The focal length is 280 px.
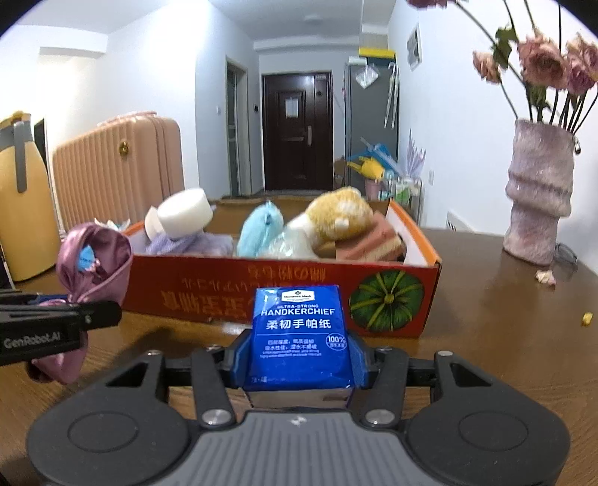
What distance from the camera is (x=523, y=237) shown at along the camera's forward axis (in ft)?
1.186

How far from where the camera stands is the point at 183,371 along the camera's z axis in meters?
0.084

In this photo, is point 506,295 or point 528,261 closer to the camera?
point 506,295

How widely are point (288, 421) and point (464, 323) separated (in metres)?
0.247

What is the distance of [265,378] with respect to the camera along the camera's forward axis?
11.3 centimetres

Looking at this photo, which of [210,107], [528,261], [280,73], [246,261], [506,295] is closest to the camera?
[246,261]

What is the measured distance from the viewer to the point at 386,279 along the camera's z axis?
7.84 inches

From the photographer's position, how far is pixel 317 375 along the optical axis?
0.114 m

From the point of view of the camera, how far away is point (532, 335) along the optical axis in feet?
0.673

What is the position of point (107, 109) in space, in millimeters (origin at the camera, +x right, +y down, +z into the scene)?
(-2255, -1879, 2273)

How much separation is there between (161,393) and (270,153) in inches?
193.34

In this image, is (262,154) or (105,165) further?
(262,154)

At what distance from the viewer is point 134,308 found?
257 millimetres

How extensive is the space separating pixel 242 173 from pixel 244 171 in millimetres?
80

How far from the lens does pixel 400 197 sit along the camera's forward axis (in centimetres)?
174.3

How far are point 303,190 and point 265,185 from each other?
0.688m

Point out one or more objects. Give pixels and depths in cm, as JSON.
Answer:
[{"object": "handkerchief pack", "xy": [299, 333], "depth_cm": 13.2}]

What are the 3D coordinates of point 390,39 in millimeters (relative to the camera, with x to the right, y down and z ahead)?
(1058, -2677, 2278)
